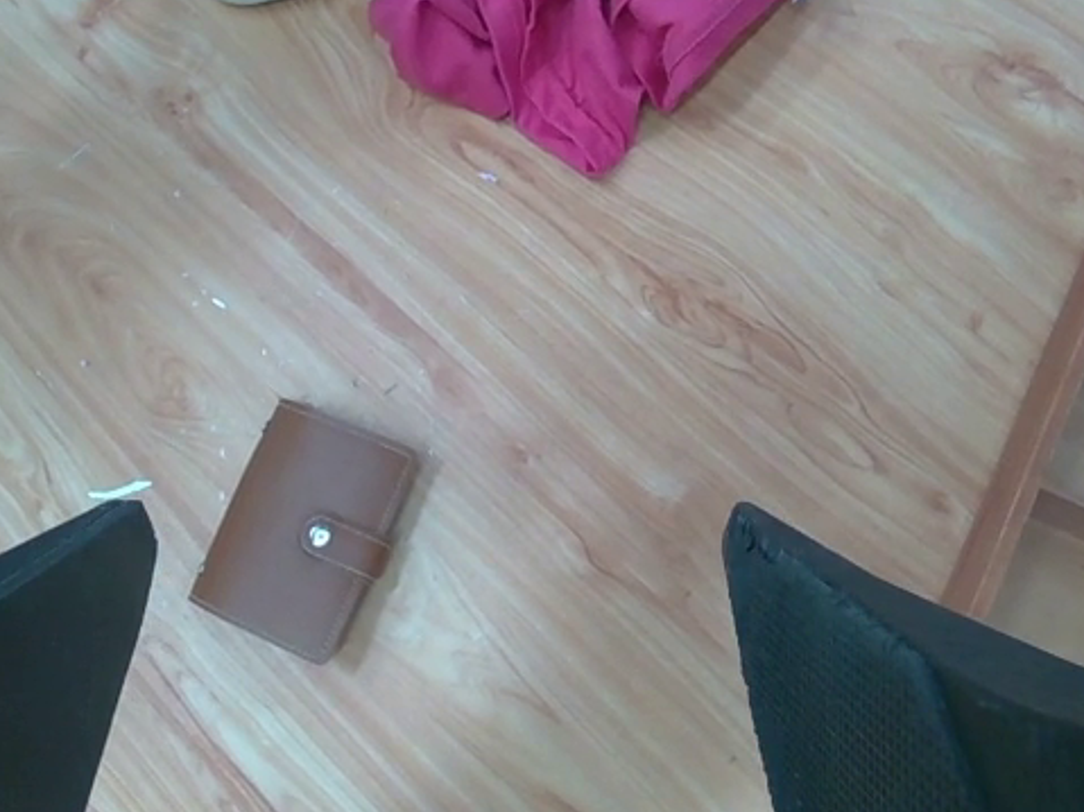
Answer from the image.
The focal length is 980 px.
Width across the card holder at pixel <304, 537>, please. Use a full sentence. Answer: The estimated width of the card holder at pixel <304, 537> is 8.1cm.
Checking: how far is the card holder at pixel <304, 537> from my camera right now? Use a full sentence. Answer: The z-distance from the camera to the card holder at pixel <304, 537> is 43.9cm.
